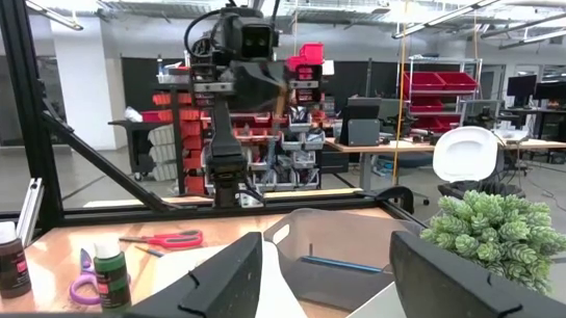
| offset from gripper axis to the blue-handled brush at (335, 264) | Right: 5 cm and down: 24 cm |
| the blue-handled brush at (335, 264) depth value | 51 cm |
